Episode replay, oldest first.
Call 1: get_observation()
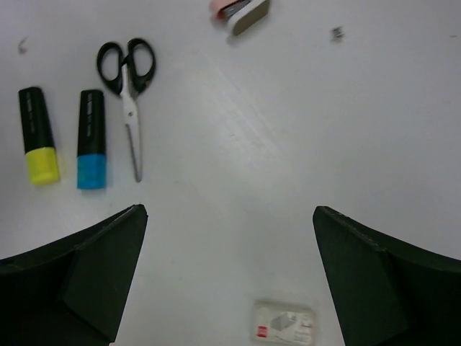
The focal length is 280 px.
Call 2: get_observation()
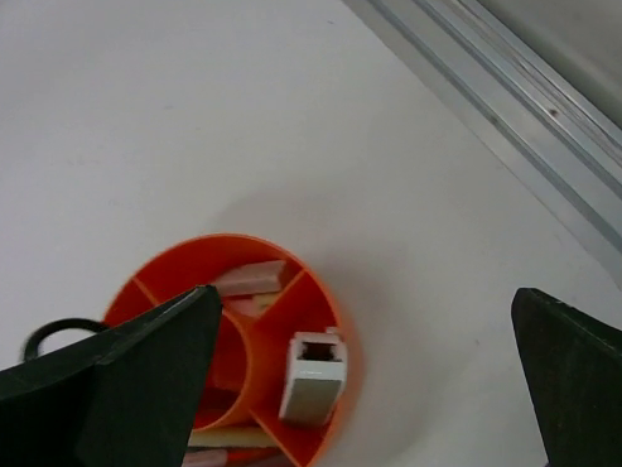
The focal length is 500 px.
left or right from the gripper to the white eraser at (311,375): left
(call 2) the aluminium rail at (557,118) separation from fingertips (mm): 319
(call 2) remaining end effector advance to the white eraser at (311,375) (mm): 22
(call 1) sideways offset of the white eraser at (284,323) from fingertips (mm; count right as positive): 50
